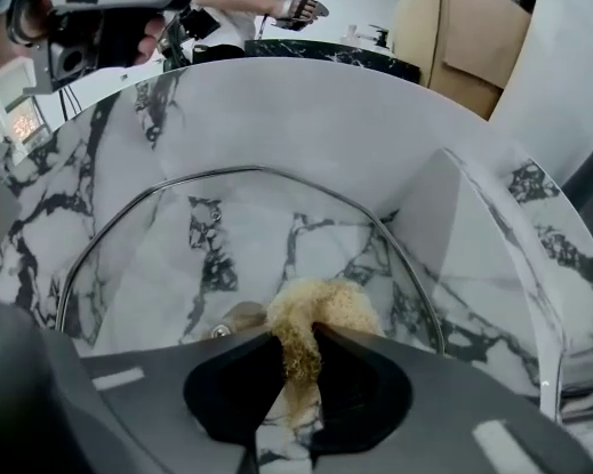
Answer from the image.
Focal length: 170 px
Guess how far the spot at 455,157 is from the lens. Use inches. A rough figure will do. 4 inches
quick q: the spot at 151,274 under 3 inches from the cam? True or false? False
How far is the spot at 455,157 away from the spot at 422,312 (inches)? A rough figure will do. 6 inches
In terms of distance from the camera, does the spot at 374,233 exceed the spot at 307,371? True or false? True
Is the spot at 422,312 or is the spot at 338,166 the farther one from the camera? The spot at 338,166
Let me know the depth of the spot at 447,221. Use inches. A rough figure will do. 4 inches
